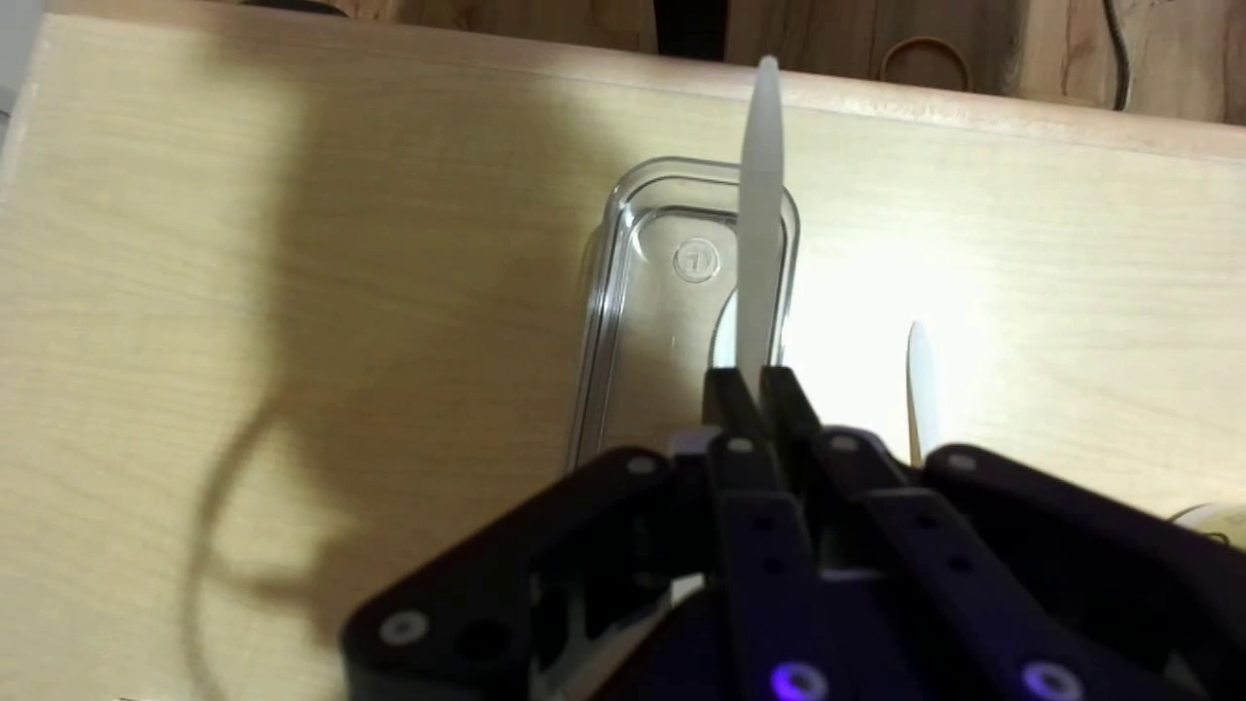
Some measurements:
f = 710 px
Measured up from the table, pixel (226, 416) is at 0.0 in.
